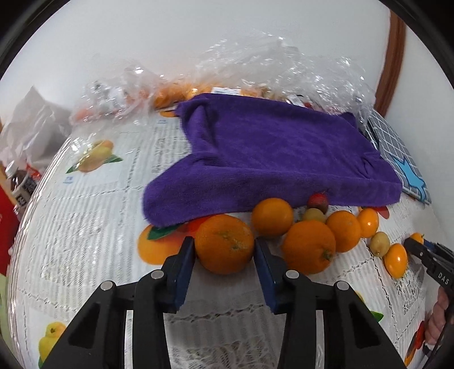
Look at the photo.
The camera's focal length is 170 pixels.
Camera distance of the large orange at pixel (224, 240)? Roughly is fine. Tell me briefly. Answer: It's roughly 4 inches from the lens.
Given the yellow-green fruit at pixel (312, 214) and the purple towel at pixel (256, 150), return the one closer to the camera. Tell me briefly. Answer: Pretty sure it's the yellow-green fruit.
I'd like the distance from the camera to the small red fruit at pixel (319, 200). Roughly is fine. Tell me briefly. Answer: That's 6 inches.
